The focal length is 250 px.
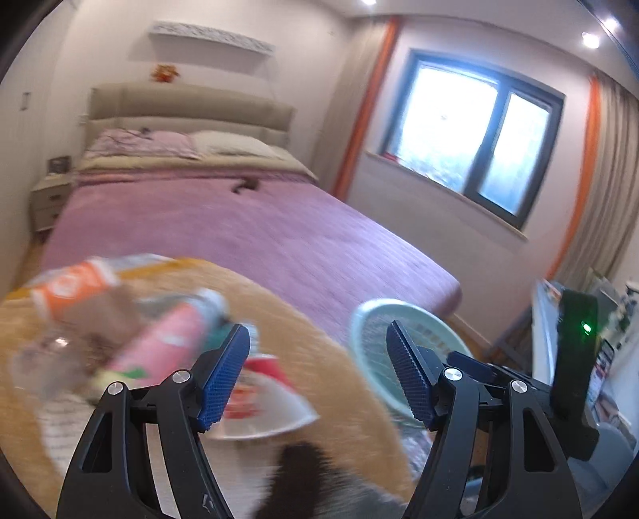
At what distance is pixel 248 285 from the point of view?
0.334 m

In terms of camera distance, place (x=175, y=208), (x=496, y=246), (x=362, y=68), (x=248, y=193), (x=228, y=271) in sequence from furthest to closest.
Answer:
(x=362, y=68) → (x=496, y=246) → (x=248, y=193) → (x=175, y=208) → (x=228, y=271)

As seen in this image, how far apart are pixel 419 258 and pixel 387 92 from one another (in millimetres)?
1764

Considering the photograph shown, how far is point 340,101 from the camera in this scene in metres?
2.169

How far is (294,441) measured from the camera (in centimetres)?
18.3

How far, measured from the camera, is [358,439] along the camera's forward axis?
0.662ft

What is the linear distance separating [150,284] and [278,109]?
2.276m

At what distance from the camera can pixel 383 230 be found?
1.448 m

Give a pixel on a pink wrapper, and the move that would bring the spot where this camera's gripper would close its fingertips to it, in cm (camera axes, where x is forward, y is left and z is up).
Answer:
(164, 343), offset (4.8, 13.8, -3.5)

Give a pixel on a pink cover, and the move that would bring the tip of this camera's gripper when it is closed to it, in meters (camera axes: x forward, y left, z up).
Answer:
[256,236], offset (0.761, 0.237, 0.143)

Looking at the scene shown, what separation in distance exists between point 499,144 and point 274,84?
209.9cm

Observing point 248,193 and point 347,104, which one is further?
point 347,104

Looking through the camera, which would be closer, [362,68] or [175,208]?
[175,208]

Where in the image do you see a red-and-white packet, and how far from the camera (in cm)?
[264,383], 19.0 cm

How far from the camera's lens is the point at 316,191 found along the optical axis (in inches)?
68.87

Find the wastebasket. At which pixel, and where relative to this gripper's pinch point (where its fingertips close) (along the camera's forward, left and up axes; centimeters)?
[376,315], offset (31.6, -10.6, -6.0)

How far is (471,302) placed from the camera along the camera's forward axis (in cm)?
166.1

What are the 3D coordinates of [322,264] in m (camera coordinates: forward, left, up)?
(0.861, -0.011, 0.001)

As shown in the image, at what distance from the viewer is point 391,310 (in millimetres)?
460

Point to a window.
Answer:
[475, 144]

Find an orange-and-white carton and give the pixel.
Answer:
(74, 288)

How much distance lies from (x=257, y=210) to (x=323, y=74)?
6.898ft

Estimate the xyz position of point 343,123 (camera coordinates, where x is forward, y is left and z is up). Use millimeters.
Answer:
(2190, -237, 1430)
